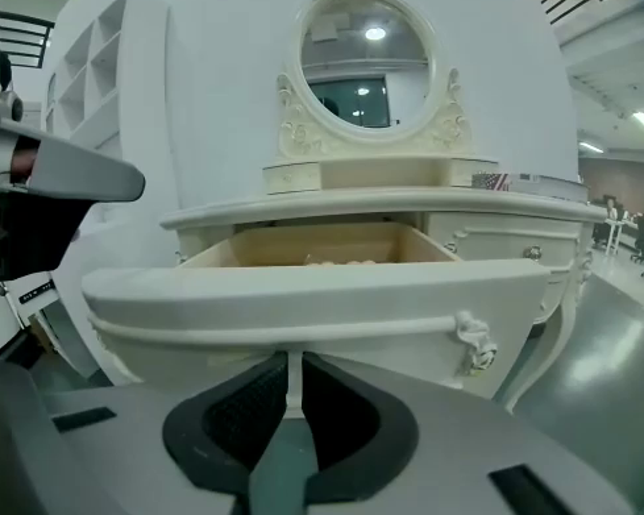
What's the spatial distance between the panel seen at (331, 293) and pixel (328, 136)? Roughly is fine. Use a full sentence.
The distance of the panel seen at (331, 293) from pixel (328, 136) is about 66 cm.

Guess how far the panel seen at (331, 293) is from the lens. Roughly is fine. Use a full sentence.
The range from the camera to the panel seen at (331, 293) is 10 cm.

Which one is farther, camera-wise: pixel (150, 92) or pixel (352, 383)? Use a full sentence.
Of pixel (150, 92) and pixel (352, 383), the one with the larger depth is pixel (150, 92).

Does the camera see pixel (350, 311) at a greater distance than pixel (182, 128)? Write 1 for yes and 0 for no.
0

